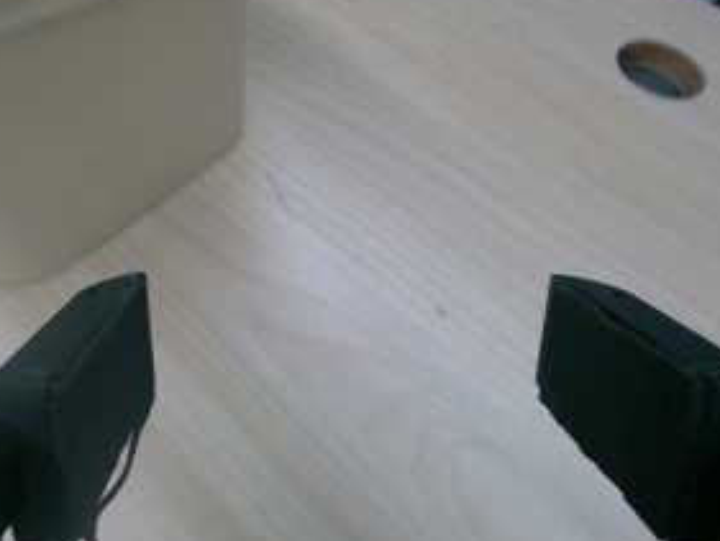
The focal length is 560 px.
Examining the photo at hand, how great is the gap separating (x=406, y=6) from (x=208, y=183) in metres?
0.172

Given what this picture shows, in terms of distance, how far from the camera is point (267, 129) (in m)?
0.269

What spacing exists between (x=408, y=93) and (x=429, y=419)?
0.170m

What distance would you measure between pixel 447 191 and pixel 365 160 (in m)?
0.041

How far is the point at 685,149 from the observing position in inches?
11.90

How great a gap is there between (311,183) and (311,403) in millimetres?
103

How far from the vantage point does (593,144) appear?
294mm

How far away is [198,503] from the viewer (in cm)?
18.2

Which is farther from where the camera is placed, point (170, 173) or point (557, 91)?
point (557, 91)

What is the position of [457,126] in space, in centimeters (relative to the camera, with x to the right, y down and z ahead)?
(4.8, -7.2, 28.7)

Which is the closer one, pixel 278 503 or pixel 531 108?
pixel 278 503

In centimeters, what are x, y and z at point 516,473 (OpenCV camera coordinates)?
(5.5, 7.2, 20.5)

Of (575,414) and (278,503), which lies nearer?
(575,414)

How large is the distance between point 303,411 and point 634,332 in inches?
5.61

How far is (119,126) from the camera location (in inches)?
7.40

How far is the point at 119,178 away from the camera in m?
0.205

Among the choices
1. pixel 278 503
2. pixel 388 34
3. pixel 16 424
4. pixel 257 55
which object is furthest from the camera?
pixel 388 34

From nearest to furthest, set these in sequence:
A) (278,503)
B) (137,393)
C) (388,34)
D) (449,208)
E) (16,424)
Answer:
(16,424) < (137,393) < (278,503) < (449,208) < (388,34)

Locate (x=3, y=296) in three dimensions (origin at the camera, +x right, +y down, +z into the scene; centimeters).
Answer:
(-14.1, 1.0, 20.6)

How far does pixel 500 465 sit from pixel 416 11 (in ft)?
0.838

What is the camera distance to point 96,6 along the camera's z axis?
148 mm

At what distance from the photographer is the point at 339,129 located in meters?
0.275

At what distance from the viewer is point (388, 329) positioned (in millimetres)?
225
